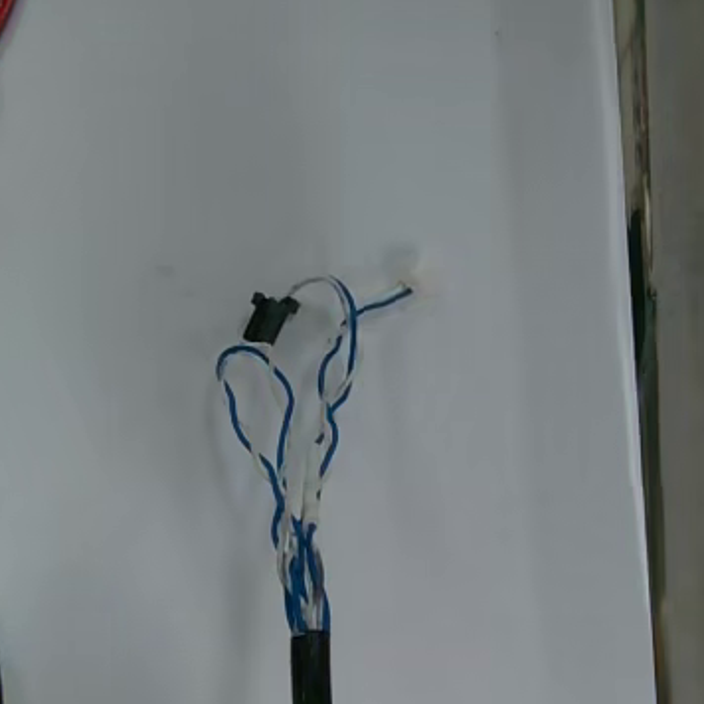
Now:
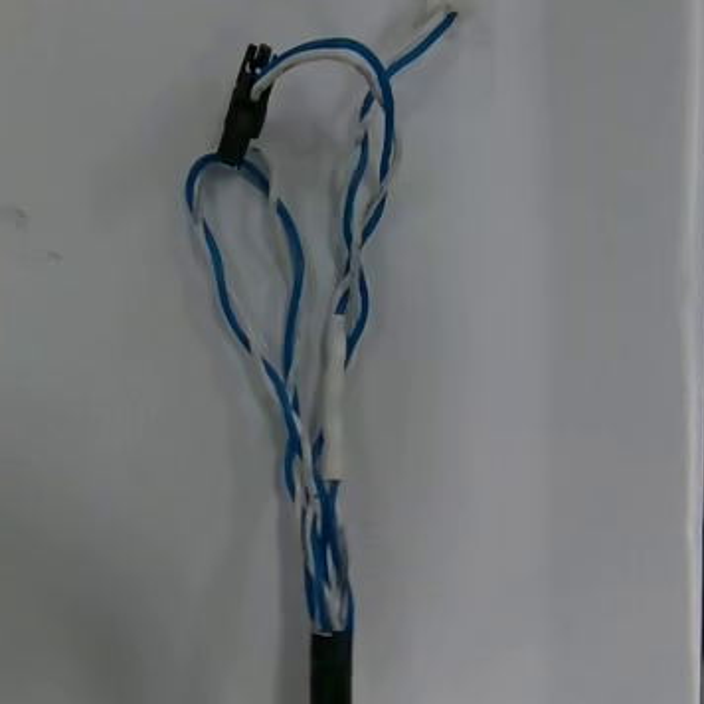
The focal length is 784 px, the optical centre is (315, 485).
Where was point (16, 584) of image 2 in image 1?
[175, 507]
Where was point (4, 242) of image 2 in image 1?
[170, 290]
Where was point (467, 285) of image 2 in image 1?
[465, 304]
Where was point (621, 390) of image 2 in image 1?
[580, 371]
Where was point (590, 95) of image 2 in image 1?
[543, 175]
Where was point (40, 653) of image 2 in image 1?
[190, 554]
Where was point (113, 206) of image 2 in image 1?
[235, 265]
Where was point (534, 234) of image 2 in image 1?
[510, 268]
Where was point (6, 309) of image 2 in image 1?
[171, 331]
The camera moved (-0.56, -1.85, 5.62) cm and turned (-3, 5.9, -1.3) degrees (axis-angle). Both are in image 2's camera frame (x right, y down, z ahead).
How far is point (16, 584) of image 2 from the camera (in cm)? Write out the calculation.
In image 1: (175, 507)
Lens distortion: small
Without the rotation = (175, 507) rotated by (3, -5.9, 1.3) degrees = (90, 462)
Parallax in y = 462 - 584 = -122 px
Pixels from centre = 462 - 485 = -23 px
Depth = (focal length · move down - pixels from centre · move ahead) / parallax = (784 · (-1.85) - (-23) · 5.62) / (-122) = (-1450.4 - (-129.26)) / (-122) = -1321.14 / (-122) = 10.8 cm
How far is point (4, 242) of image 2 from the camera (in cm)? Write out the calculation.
In image 1: (170, 290)
Lens distortion: small
Without the rotation = (170, 290) rotated by (3, -5.9, 1.3) degrees = (87, 236)
Parallax in x = 87 - 4 = 83 px
Pixels from centre = 87 - 315 = -228 px
Depth = (focal length · move right - pixels from centre · move ahead) / parallax = (784 · (-0.56) - (-228) · 5.62) / 83 = (-439.04 - (-1281.36)) / 83 = 842.32 / 83 = 10.1 cm
